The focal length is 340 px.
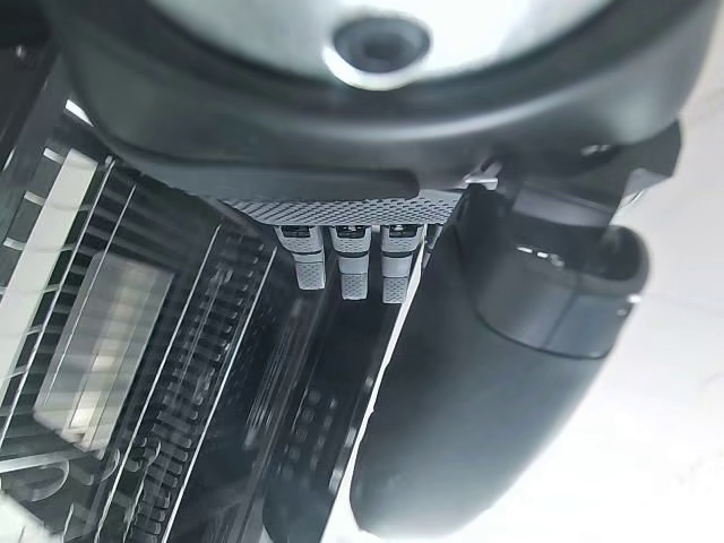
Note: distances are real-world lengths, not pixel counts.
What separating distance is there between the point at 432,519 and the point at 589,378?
0.051 metres

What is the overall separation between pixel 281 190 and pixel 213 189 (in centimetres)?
1.3

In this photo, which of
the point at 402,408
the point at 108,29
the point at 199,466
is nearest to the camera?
the point at 108,29

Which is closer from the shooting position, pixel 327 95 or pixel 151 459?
pixel 327 95

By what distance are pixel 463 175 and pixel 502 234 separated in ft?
0.043

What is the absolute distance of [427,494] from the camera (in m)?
0.081

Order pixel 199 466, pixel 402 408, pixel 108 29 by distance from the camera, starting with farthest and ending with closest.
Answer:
pixel 199 466 > pixel 402 408 > pixel 108 29

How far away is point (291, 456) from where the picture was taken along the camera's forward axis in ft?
1.370

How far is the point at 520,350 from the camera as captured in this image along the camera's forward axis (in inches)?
2.46

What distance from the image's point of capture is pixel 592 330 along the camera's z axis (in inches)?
2.32

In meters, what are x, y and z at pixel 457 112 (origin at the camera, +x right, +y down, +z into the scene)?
(0.012, -0.026, 0.051)

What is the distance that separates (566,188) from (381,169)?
0.101 ft

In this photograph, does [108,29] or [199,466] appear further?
[199,466]

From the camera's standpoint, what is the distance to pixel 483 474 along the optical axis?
0.075 m

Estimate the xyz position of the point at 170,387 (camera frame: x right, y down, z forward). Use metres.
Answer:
(-0.293, 0.144, 0.481)

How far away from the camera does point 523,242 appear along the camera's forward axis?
0.188 feet

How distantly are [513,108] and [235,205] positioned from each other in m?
0.068

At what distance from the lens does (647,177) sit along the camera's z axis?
2.19 inches

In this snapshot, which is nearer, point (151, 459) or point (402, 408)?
point (402, 408)

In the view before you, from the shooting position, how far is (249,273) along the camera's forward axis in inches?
19.55

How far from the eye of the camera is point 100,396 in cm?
48.3

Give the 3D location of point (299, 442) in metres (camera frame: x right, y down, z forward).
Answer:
(-0.098, 0.194, 0.420)

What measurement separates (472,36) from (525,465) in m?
0.080
